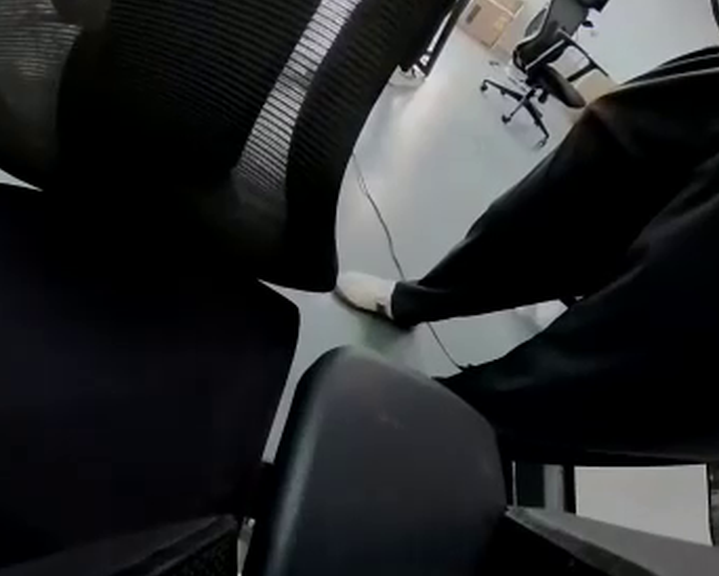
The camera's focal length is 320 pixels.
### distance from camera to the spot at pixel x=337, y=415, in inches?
3.9

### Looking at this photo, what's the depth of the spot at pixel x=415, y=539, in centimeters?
7.9

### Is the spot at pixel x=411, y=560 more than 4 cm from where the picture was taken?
Yes

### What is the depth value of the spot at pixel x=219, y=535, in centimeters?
7.2

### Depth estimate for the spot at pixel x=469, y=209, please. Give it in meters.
1.335

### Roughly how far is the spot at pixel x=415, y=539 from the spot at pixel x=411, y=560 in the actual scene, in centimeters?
0.7

